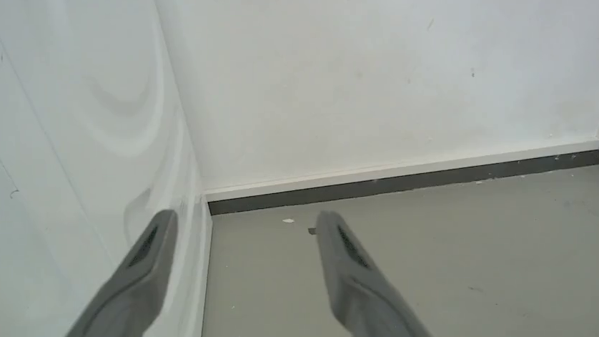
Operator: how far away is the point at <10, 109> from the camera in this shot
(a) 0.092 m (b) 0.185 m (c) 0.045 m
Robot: (b)
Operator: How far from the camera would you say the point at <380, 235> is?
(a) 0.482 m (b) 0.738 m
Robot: (b)
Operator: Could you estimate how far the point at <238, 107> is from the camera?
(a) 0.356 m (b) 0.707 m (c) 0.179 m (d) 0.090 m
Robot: (b)
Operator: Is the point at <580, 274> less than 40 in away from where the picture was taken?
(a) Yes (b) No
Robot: (a)
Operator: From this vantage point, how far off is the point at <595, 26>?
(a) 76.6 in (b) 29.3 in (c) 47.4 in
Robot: (b)
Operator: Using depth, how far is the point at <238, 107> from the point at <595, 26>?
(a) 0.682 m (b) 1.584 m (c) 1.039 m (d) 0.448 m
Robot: (a)
